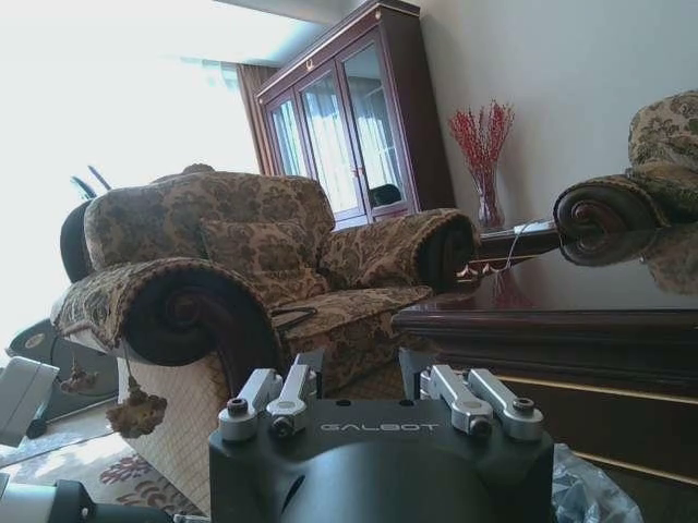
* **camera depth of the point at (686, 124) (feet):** 6
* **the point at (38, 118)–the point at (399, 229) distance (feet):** 9
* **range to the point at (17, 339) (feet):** 6
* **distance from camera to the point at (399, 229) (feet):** 5
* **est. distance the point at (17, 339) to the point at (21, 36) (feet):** 7
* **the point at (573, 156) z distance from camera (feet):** 8
